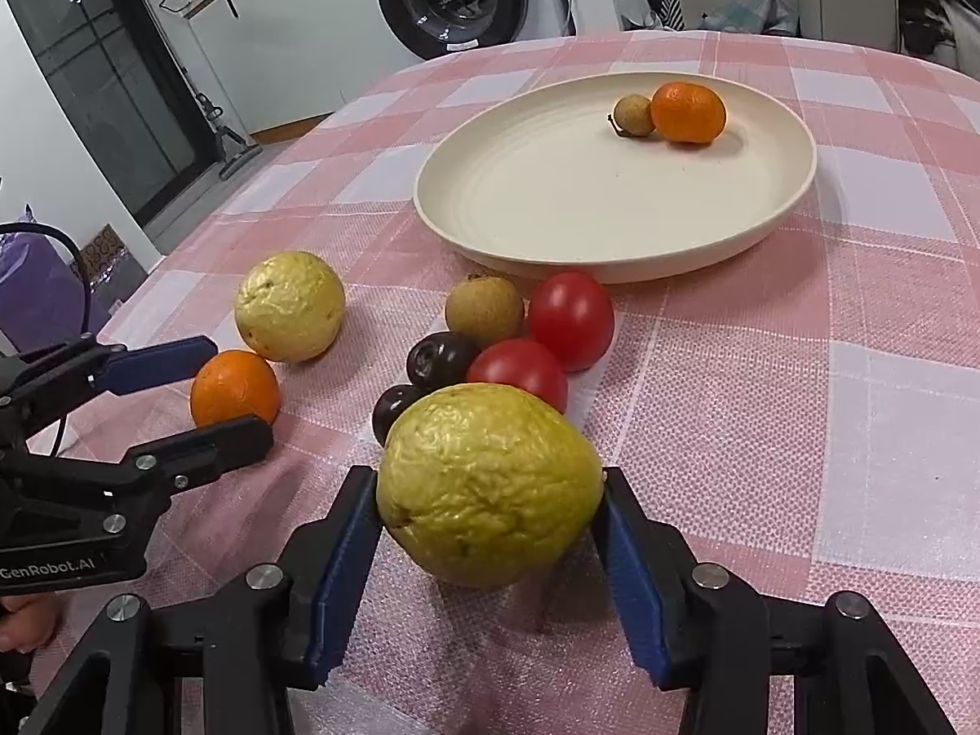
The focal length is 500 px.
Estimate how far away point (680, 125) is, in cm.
22.1
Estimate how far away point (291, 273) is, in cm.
18.8
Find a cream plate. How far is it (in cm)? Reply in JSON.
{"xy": [532, 186], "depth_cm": 24.9}
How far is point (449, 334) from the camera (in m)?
0.165
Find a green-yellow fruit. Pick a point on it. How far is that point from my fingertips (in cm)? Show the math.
Where the fingertips would meet: at (489, 495), depth ≈ 12.9 cm
Green-yellow fruit: at (486, 488), depth ≈ 9.5 cm
Ahead = object depth - fingertip depth = 9.5 - 12.9 = -3.4 cm
Right of the fingertips ≈ -0.1 cm
Down from the fingertips ≈ -1.1 cm
Straight-line distance = √(ahead² + right² + down²) = √((-3.4)² + (-0.1)² + (-1.1)²) = 3.6 cm
